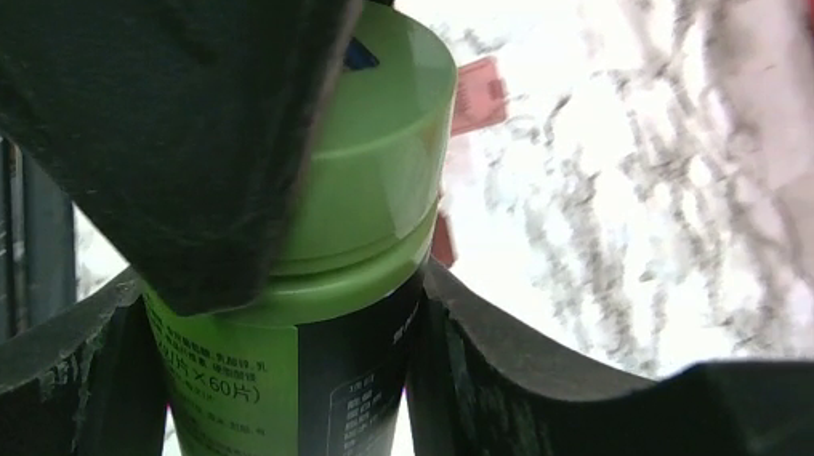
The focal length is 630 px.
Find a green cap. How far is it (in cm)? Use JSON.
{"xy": [369, 191], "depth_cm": 8.3}
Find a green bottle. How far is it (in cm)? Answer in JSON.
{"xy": [284, 383], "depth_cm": 9.6}
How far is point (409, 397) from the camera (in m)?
0.136
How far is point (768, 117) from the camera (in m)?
0.298
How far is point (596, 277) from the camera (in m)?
0.297
